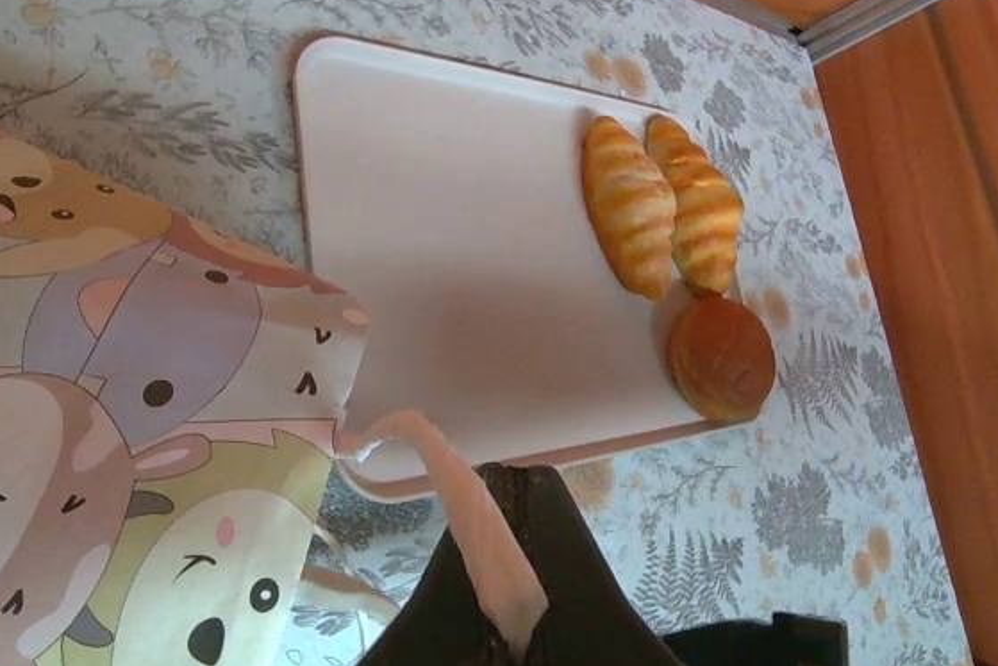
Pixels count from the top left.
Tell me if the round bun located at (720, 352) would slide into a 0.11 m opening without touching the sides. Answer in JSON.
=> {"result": true}
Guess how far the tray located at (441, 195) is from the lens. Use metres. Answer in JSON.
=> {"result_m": 0.443}
